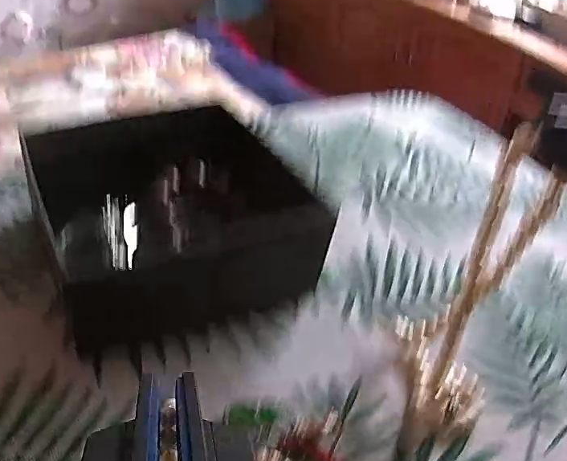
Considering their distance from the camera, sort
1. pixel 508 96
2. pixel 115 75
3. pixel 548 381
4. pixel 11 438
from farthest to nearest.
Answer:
pixel 508 96, pixel 115 75, pixel 548 381, pixel 11 438

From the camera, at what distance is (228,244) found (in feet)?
0.659

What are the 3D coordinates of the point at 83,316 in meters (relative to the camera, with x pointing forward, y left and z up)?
(0.182, 0.078, -0.034)

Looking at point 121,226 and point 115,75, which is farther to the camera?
point 115,75

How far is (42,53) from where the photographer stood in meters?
1.820

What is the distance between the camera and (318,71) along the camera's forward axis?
1.815m

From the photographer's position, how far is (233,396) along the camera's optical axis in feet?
0.671

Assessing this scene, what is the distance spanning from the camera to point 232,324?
0.775 feet

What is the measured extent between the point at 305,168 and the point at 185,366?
19.3 cm

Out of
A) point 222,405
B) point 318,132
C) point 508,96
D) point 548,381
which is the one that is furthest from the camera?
point 508,96

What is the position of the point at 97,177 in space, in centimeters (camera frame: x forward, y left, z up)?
(27.6, 10.8, 3.2)

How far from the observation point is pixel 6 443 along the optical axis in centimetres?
16.2

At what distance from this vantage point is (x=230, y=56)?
53.09 inches

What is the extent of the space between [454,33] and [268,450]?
1436 mm

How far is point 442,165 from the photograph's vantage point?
15.98 inches

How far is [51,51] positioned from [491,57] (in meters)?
1.692

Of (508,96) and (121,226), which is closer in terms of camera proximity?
(121,226)

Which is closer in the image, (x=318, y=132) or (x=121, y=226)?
(x=121, y=226)

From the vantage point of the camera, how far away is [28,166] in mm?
218

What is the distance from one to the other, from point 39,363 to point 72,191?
0.113m

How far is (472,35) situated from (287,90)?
0.603 meters

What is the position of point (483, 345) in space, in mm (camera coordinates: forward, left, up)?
(254, -113, -60)

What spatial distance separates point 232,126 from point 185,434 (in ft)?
0.743
